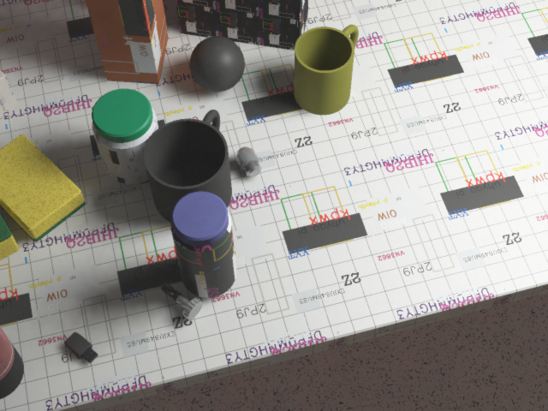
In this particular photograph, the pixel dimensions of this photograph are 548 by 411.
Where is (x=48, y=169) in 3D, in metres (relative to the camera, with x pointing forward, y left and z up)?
(1.032, 0.256, 0.040)

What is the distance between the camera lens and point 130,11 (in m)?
1.019

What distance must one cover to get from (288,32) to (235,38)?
0.237ft

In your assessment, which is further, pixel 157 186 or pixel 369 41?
pixel 369 41

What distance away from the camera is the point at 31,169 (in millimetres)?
1033

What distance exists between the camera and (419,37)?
1164 mm

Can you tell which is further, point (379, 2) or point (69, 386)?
point (379, 2)

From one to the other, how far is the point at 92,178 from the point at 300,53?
287 mm

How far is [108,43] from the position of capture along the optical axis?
1070 millimetres

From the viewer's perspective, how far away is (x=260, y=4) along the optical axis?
109.4 cm

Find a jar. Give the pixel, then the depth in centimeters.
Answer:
(204, 244), 87.7 centimeters

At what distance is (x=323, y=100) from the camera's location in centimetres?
107.8

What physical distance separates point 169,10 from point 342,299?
46.5cm

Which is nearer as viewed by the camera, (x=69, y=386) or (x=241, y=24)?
(x=69, y=386)

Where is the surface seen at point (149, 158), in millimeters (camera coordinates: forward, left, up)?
(997, 136, 51)

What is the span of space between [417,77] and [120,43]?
0.365m

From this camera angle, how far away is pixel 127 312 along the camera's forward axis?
97.4cm

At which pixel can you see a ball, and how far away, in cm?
[217,63], 107.0 cm

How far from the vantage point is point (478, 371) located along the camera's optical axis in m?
1.783
